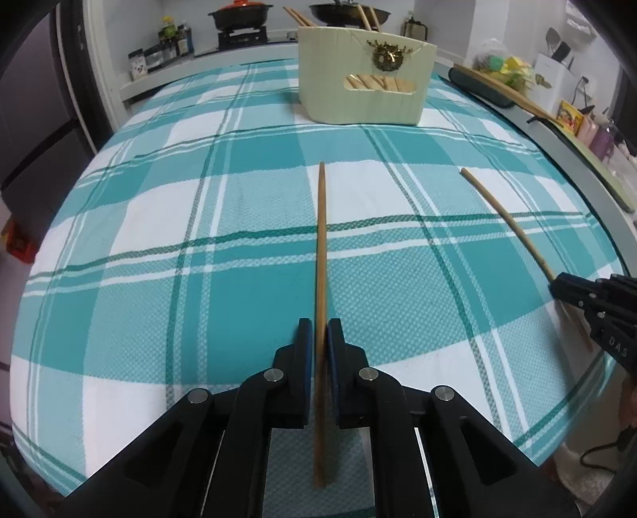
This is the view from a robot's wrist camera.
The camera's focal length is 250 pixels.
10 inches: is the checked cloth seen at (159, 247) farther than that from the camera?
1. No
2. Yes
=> 1
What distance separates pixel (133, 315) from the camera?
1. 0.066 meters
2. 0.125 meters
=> 2
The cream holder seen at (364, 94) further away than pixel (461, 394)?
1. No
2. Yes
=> 2
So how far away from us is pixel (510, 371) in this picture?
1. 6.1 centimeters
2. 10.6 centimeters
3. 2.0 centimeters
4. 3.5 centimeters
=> 2
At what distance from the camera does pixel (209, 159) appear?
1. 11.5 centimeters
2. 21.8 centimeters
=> 2
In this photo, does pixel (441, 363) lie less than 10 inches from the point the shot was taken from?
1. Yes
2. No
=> 1
